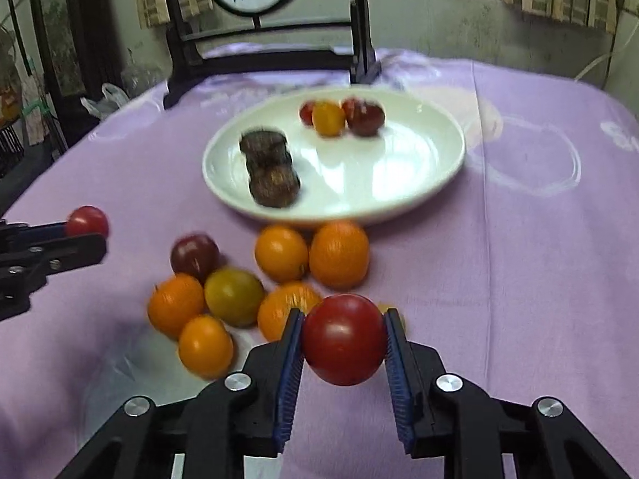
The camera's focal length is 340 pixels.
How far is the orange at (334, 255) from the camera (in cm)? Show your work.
Real span ≈ 3.9 cm
Opposite edges: (309, 255), (369, 255)
Span in pixels = 369 - 309 = 60 px
Distance = focal length * real span / span in pixels = 340 * 3.9 / 60 = 22.1 cm
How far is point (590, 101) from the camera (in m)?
0.402
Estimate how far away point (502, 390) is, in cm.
16.9
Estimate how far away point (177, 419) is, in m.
0.065
